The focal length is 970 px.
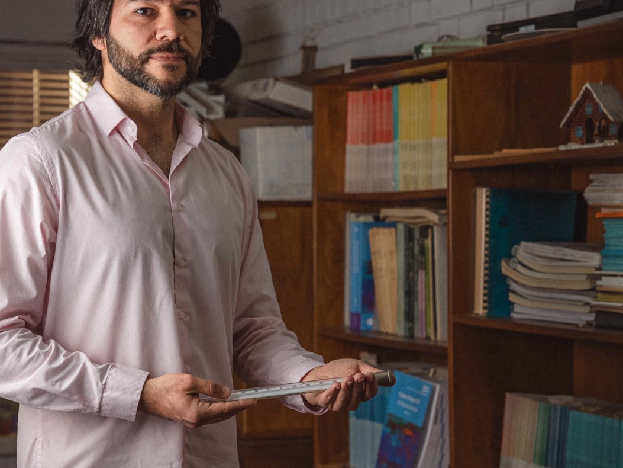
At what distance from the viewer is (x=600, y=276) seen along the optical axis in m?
2.53

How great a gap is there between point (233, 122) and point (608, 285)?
1.79 metres

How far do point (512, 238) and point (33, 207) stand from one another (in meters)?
1.57

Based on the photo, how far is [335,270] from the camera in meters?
3.47

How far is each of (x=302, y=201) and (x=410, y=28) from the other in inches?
30.3

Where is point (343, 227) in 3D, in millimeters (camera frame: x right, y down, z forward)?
(114, -23, 3479)

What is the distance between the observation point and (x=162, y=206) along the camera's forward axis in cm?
183

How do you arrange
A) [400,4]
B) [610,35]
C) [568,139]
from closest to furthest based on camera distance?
[610,35], [568,139], [400,4]

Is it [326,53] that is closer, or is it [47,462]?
[47,462]

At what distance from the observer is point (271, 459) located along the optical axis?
3.63 m

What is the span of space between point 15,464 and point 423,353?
9.50ft

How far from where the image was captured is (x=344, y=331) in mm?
3354

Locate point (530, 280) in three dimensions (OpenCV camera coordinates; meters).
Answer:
(0.60, 0.13, 2.71)

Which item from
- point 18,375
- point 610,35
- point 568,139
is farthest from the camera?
point 568,139

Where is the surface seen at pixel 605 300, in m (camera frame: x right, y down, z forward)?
(0.74, 0.17, 2.48)

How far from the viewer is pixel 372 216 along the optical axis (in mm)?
3375

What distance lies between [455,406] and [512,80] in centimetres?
98

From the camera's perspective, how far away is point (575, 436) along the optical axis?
8.55 feet

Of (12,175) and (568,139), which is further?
(568,139)

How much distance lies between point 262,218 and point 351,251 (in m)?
0.42

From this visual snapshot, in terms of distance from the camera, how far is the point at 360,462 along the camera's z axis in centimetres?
343

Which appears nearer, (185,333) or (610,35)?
(185,333)

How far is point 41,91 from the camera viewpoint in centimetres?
540
